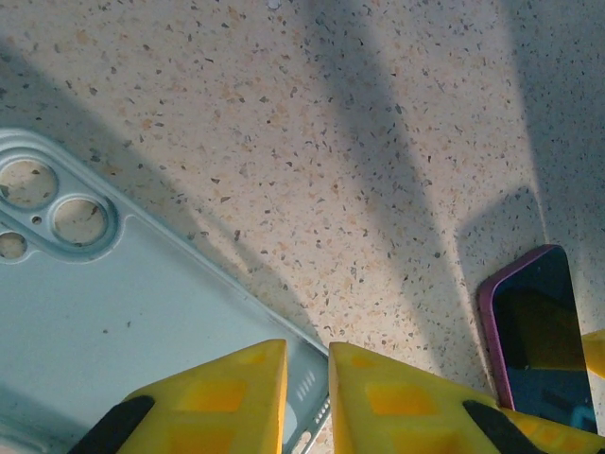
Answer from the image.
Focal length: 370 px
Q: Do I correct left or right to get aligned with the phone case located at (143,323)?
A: left
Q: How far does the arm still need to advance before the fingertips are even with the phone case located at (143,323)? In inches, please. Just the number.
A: 1.1
